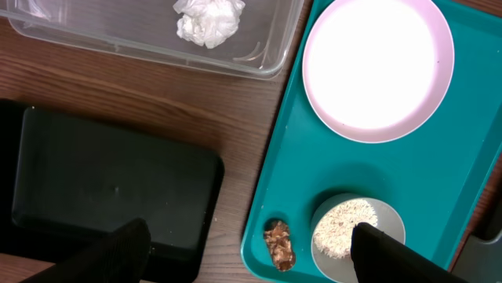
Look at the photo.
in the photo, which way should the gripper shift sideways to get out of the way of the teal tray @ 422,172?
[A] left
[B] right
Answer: A
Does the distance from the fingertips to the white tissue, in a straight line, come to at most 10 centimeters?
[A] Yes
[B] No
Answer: B
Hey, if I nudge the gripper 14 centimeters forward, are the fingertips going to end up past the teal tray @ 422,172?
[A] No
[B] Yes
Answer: A
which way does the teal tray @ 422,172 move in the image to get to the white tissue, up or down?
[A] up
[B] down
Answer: A
